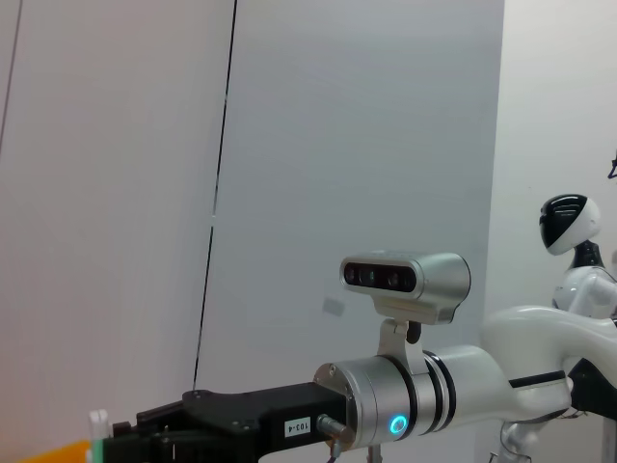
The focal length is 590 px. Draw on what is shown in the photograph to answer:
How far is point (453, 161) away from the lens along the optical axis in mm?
816

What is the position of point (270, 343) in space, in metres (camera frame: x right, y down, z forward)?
(-0.046, 0.160, 0.855)

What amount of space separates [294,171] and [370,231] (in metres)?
0.15

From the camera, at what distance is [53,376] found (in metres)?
0.59

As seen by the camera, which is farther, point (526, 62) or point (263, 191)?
point (526, 62)

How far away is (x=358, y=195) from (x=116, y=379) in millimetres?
405

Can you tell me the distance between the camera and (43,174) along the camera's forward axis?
0.56 metres

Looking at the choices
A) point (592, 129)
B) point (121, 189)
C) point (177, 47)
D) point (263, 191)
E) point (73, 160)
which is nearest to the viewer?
point (73, 160)

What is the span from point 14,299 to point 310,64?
54.7cm

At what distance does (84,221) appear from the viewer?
623 millimetres

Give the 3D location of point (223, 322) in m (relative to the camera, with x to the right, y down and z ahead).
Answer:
(-0.118, 0.133, 0.878)

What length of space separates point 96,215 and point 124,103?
5.40 inches

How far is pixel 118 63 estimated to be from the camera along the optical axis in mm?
665

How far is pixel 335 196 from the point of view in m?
0.86

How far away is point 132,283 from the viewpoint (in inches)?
28.06

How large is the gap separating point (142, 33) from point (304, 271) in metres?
0.38

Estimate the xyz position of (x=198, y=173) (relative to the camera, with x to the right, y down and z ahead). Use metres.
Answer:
(-0.150, -0.088, 0.852)

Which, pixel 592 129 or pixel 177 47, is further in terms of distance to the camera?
pixel 592 129

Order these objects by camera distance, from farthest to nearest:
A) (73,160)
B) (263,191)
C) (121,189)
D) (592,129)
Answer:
(592,129), (263,191), (121,189), (73,160)

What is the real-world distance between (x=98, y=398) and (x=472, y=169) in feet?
1.82

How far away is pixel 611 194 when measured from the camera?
2.37 m

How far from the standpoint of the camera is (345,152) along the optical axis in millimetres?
859

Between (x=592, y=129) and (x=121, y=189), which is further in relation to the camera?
(x=592, y=129)
